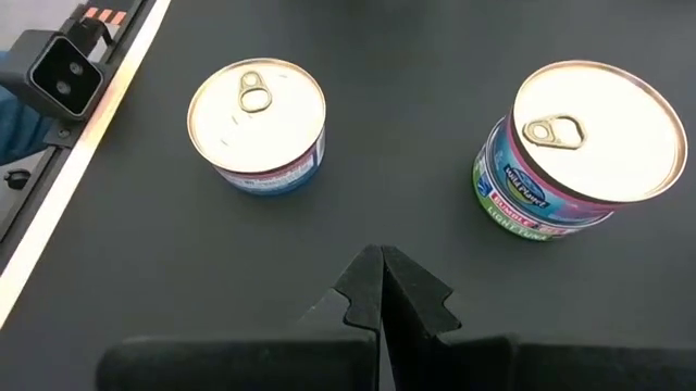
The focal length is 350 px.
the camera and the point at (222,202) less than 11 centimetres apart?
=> No.
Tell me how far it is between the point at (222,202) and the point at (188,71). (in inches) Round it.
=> It comes to 5 inches.
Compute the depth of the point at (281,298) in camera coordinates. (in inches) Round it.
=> The point at (281,298) sits about 9 inches away.
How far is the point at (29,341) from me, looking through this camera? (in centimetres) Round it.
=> Roughly 21 centimetres from the viewpoint.
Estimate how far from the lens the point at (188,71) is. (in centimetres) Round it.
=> Its depth is about 29 centimetres.
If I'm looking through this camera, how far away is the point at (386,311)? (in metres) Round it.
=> It's roughly 0.09 metres from the lens.
